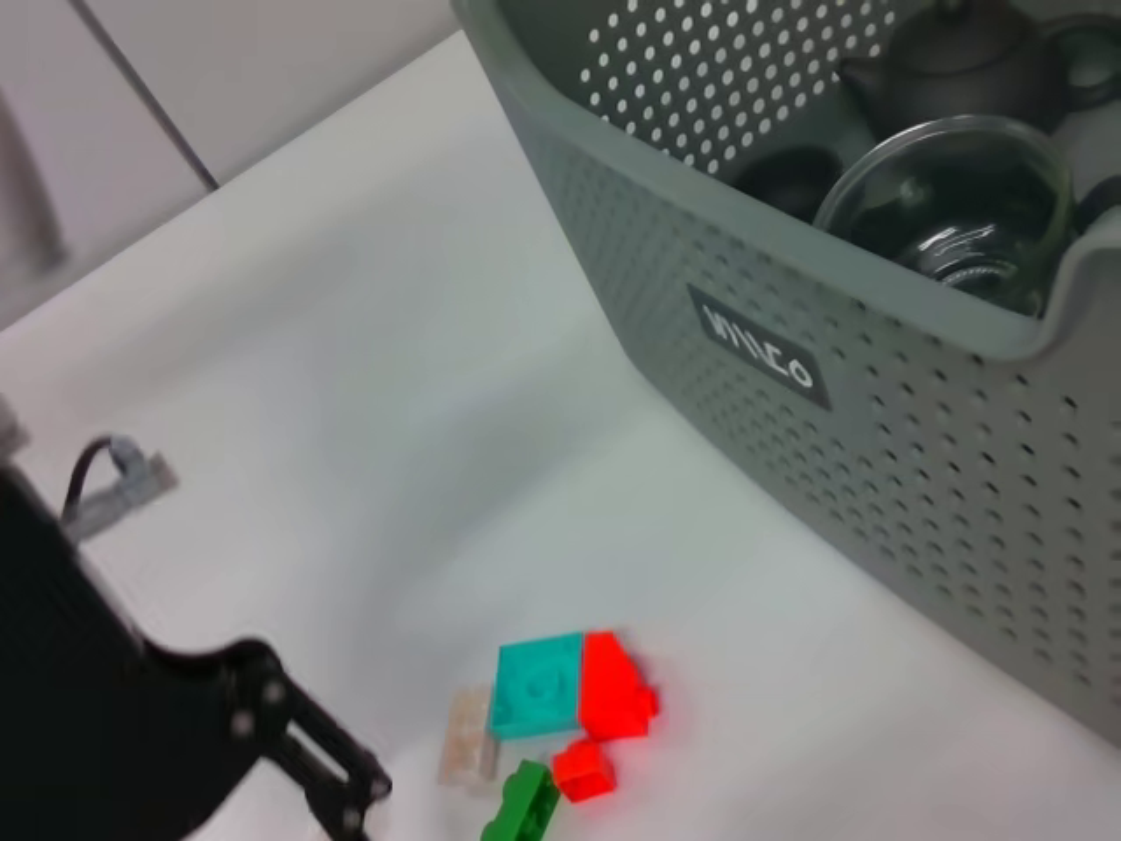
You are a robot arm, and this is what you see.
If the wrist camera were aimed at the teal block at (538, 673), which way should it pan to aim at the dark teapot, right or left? right
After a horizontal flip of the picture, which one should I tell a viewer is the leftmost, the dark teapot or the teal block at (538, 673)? the dark teapot
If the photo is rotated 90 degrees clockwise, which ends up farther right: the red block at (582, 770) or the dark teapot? the dark teapot
